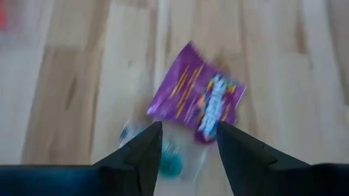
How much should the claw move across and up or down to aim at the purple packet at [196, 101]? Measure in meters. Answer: 0.008 m right / 0.001 m up
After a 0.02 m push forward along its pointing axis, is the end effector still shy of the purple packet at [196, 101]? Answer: yep
